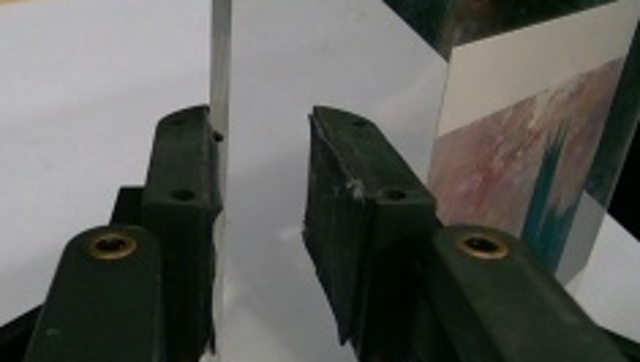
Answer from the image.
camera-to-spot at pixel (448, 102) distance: 0.177 m
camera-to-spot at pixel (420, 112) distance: 0.170 m
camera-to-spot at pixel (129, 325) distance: 0.060 m
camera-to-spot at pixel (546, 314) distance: 0.068 m
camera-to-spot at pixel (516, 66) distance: 0.193 m
